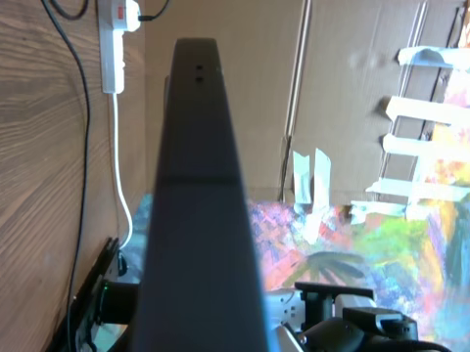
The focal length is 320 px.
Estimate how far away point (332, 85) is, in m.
0.910
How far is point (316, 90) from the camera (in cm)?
91.6
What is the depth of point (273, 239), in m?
1.092
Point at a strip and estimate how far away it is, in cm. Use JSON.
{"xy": [396, 187], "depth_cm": 101.2}
